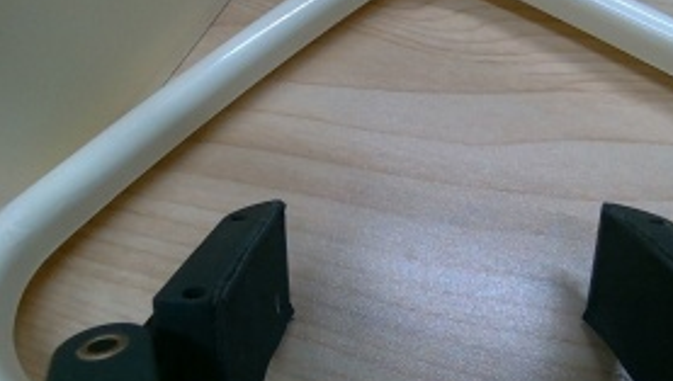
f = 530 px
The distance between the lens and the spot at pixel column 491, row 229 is 11.2 centimeters.
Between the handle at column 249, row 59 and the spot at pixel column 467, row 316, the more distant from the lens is the handle at column 249, row 59.
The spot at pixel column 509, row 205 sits 11.5 centimeters from the camera.
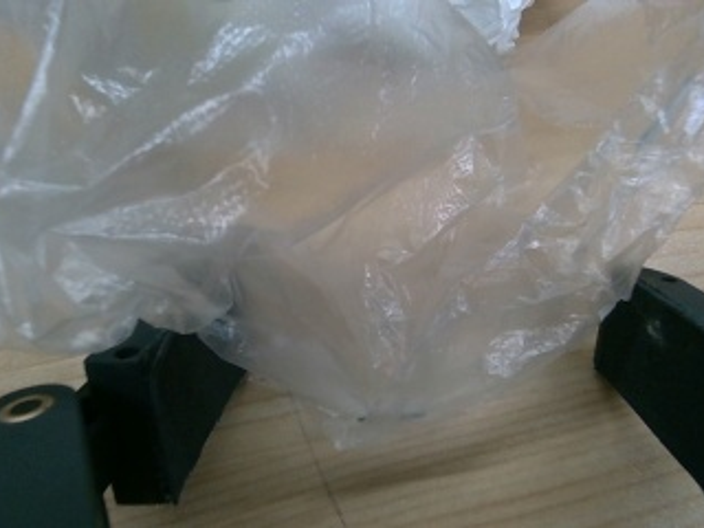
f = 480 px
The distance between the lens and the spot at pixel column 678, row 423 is 7.1 centimeters.
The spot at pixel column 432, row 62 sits 10.4 centimeters from the camera.
